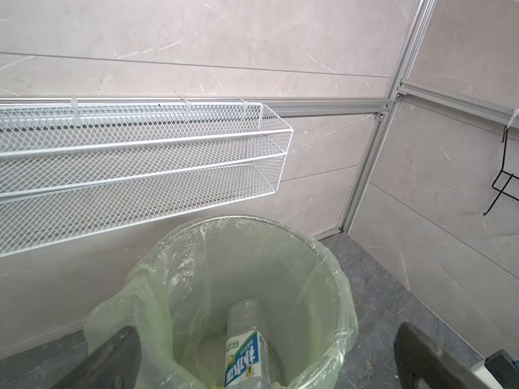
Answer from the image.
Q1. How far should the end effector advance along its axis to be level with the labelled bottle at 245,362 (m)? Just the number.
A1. 0.200

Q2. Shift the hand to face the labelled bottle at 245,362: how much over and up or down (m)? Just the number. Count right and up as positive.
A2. (-0.034, -0.327)

